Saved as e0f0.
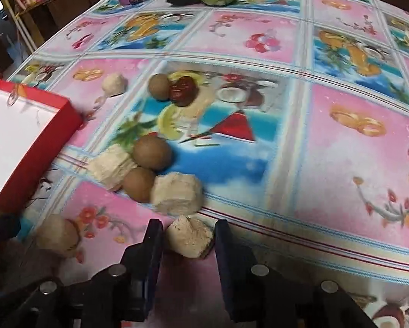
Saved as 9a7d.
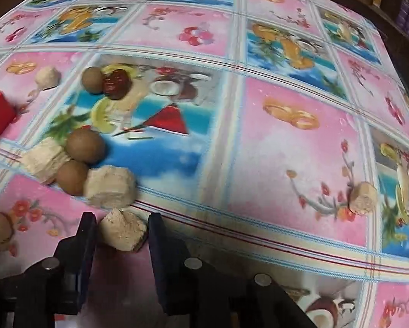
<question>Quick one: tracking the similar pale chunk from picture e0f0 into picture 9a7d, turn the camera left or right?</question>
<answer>left</answer>
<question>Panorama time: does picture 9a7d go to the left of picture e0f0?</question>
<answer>no</answer>
